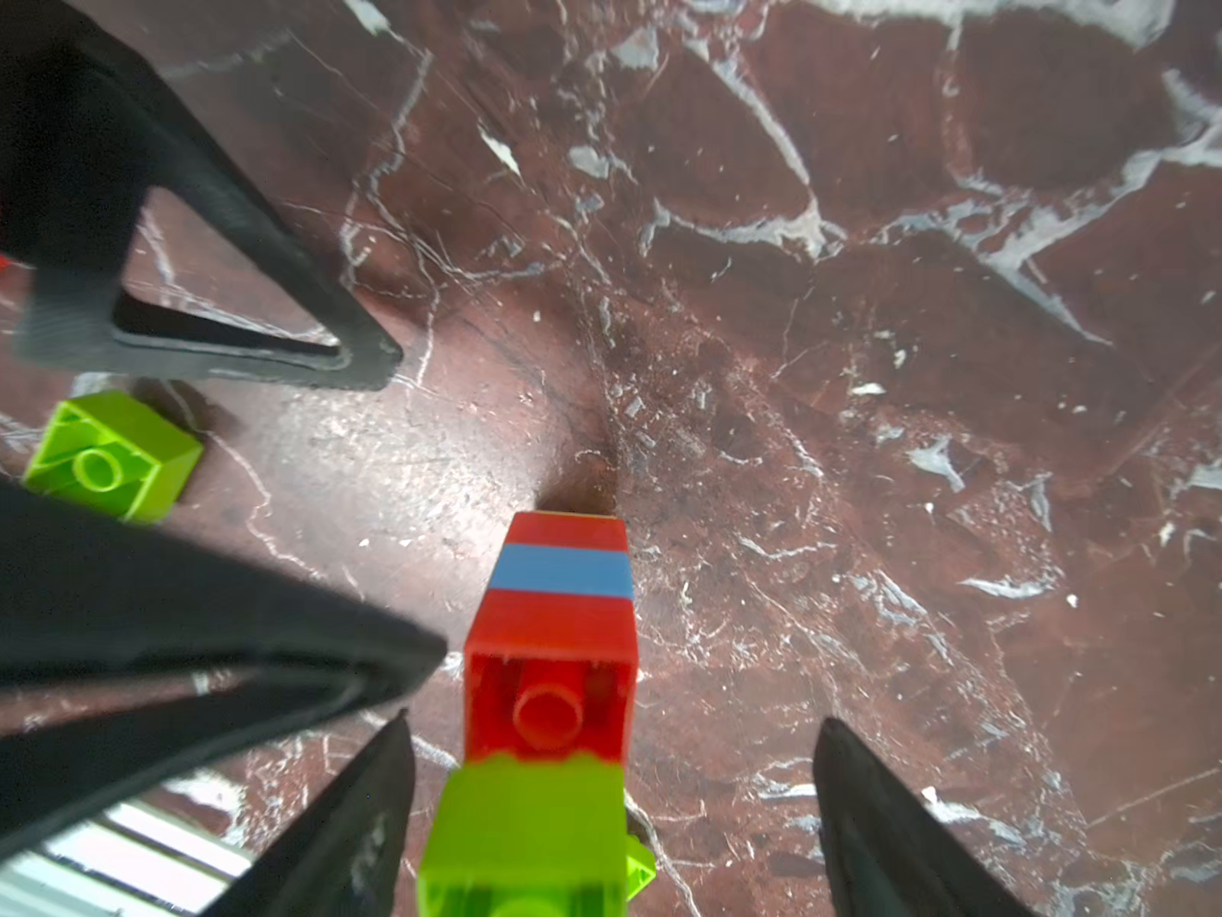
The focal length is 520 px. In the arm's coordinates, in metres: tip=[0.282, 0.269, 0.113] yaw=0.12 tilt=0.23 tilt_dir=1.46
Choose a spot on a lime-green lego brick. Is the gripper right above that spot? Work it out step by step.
Lime-green lego brick: at (524, 854)
Spot straight below the gripper: (614, 744)
Error right in the picture ≈ -0.016 m
Error up in the picture ≈ -0.006 m
Picture right, in the arm's axes = (cos(yaw), sin(yaw)) = (cos(0.12), sin(0.12)) = (0.993, 0.120)
Picture up, in the arm's axes = (-sin(yaw), cos(yaw)) = (-0.120, 0.993)
Move = error right * picture right + error up * picture up = -0.016 * (0.993, 0.120) + (-0.006) * (-0.120, 0.993) = (-0.015, -0.008) m
Goal = tip + move = (0.282, 0.269) + (-0.015, -0.008) = (0.267, 0.261) m
Length of the move = sqrt((-0.015)^2 + (-0.008)^2) = 0.017 m
Lined up (within 0.02 m)? 0.017 < 0.02, so yes
